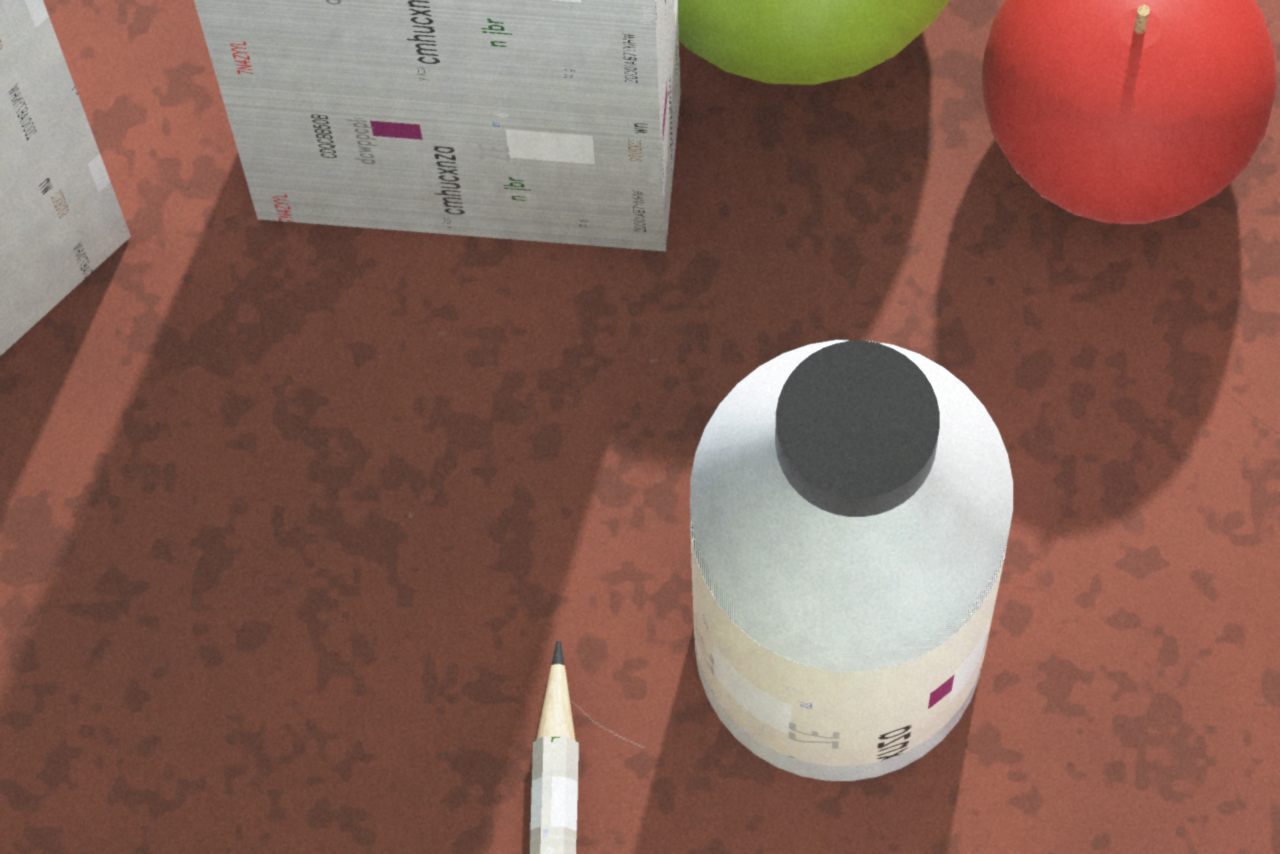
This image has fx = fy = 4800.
Q1. Find out if the point at (1008,501) is farther than 390 mm from the camera
A1. Yes.

Q2. The bottle at pixel (846,556) vs the point at (63,709): is the first one nearer the camera?
A2. Yes.

Q3. How far does the point at (166,118) lie from the point of view of this shot in mm?
A3. 1069 mm.

Q4. From where this photo was taken, how far away is the point at (403,192) in mm?
A4. 1035 mm.

